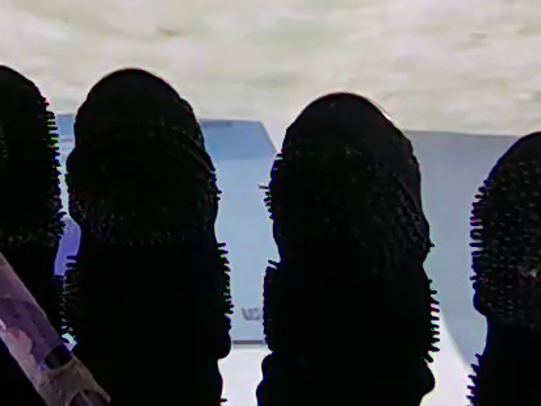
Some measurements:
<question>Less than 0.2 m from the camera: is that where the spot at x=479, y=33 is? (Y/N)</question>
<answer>N</answer>
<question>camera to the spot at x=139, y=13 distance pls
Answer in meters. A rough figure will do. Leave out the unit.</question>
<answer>0.32</answer>
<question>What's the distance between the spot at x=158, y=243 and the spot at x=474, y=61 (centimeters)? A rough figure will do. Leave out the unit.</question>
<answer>28</answer>
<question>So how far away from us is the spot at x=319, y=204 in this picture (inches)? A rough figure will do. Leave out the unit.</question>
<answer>4</answer>
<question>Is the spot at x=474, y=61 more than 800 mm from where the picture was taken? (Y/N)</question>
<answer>N</answer>
